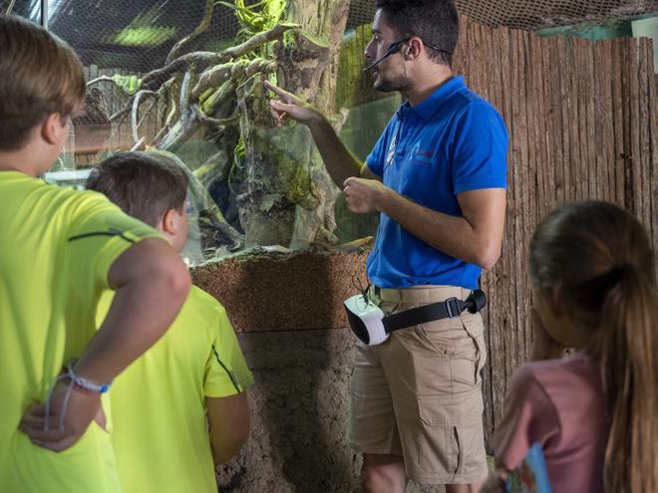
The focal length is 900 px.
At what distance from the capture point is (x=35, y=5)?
4144 mm

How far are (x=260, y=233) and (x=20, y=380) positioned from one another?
2371mm

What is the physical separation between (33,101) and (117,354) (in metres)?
0.48

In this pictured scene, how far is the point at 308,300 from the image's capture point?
369 cm

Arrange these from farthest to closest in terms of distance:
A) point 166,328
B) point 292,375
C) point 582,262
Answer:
1. point 292,375
2. point 582,262
3. point 166,328

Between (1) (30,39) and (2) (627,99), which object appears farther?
(2) (627,99)

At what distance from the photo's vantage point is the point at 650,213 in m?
5.20

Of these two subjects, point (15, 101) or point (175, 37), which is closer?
point (15, 101)

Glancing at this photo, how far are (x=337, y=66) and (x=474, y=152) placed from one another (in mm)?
1428

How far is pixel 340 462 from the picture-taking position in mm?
3719

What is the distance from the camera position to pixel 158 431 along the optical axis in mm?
2196

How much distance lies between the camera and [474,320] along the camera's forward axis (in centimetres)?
295

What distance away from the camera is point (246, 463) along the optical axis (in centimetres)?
350

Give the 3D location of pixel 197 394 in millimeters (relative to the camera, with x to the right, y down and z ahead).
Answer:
(-333, 377, 2272)

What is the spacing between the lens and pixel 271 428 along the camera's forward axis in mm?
3560

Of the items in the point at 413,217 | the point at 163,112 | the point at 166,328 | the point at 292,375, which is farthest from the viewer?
the point at 163,112

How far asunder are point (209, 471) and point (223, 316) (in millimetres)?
398

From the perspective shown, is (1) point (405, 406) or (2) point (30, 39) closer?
(2) point (30, 39)

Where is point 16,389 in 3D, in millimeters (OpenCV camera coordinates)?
(-544, 250, 1544)

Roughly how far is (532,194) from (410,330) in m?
1.96

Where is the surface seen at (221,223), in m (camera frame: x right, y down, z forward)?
(-0.48, -0.10, 4.04)

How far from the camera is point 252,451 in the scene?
11.5 ft

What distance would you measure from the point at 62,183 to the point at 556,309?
260 centimetres
